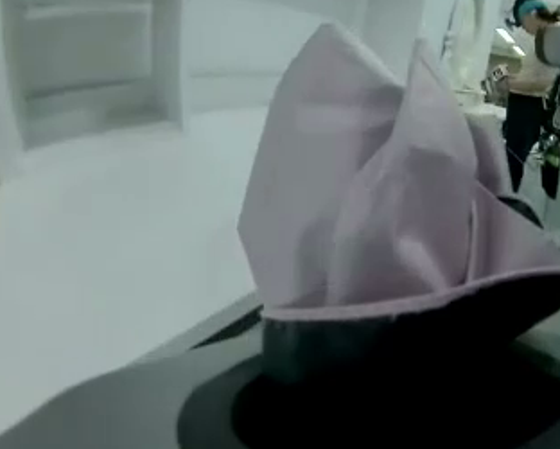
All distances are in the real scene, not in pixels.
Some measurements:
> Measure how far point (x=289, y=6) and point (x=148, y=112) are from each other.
Roughly 476 millimetres
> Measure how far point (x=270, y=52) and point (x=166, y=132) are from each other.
Roughly 417 millimetres
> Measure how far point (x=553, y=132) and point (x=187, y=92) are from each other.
Roughly 1622 millimetres
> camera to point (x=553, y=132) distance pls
Roughly 860 millimetres
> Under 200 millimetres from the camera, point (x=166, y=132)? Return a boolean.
False
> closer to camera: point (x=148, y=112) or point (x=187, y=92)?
Point (x=187, y=92)
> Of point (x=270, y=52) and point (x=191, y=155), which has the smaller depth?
Point (x=191, y=155)
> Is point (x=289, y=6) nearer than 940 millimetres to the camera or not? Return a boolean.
True
